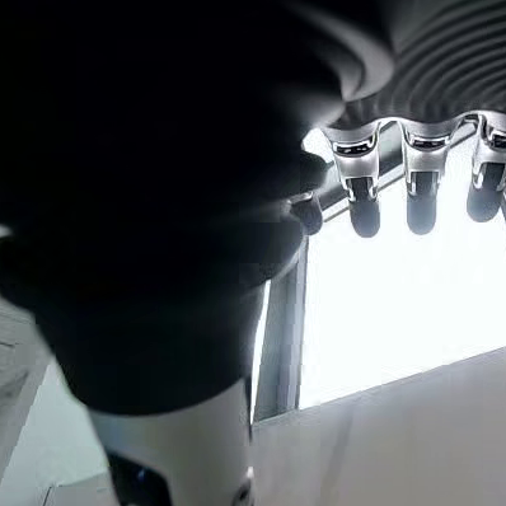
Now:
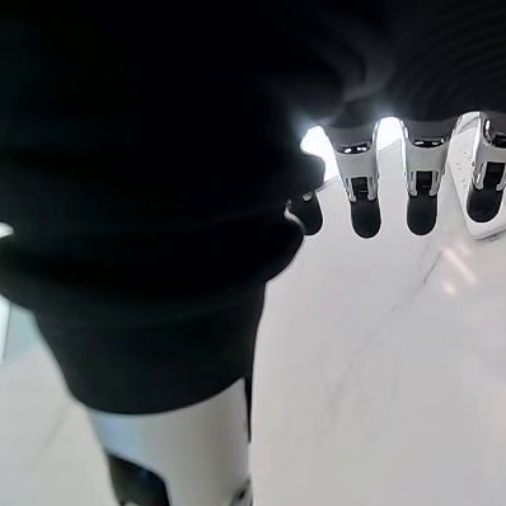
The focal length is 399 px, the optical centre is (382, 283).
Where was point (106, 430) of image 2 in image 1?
on the gripper
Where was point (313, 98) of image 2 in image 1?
on the gripper
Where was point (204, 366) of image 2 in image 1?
on the gripper
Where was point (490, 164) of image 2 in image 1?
on the gripper
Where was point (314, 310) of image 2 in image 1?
[389, 456]
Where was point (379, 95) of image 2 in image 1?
on the gripper
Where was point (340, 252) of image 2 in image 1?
[417, 402]
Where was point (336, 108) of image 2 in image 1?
on the gripper
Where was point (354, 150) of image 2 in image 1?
on the gripper
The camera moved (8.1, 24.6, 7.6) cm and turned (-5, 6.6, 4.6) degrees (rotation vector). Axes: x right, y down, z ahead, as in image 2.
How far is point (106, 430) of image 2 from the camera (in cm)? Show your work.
Same point in image 1: it moves with the camera, so can't triangulate
Estimated depth ~ 6.1 cm
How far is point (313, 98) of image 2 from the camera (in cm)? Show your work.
Same point in image 1: it moves with the camera, so can't triangulate
Estimated depth ~ 6.6 cm
